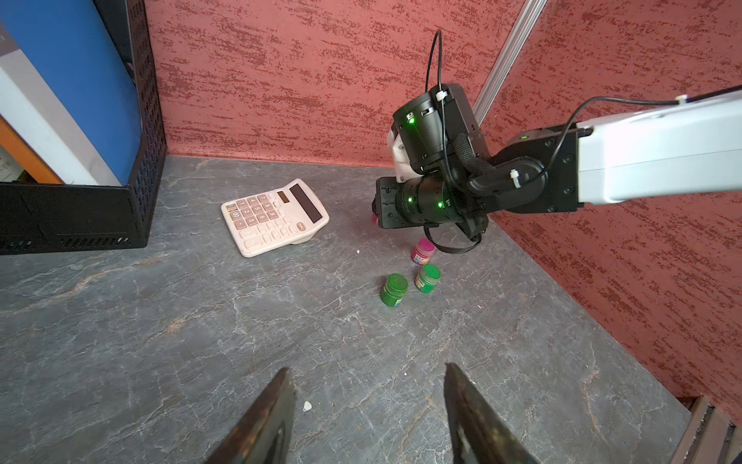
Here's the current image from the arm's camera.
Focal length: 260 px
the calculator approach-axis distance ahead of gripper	32 cm
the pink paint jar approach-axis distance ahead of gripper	35 cm
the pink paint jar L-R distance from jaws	Right 10 cm
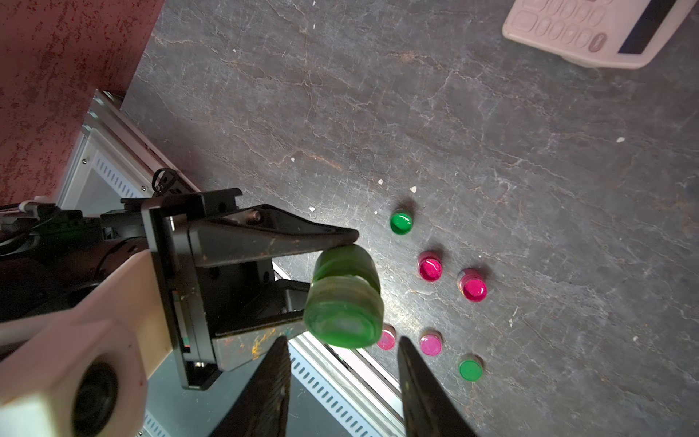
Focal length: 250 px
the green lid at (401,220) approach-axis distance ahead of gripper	23 cm
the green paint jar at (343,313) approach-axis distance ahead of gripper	1 cm
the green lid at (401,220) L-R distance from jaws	Right 7 cm
